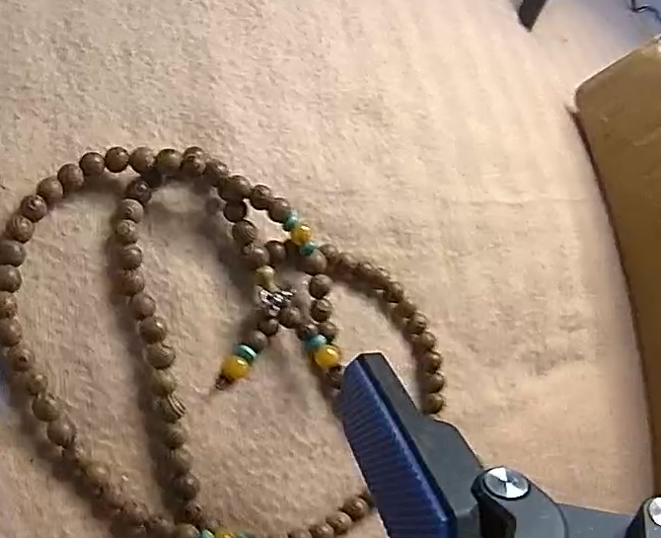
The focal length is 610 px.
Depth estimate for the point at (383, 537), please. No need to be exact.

0.16 meters

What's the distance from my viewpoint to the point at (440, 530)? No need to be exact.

0.08 meters

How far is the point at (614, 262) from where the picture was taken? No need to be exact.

0.27 meters

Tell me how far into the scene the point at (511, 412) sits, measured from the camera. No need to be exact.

0.20 meters

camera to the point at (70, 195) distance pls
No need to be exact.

0.14 meters

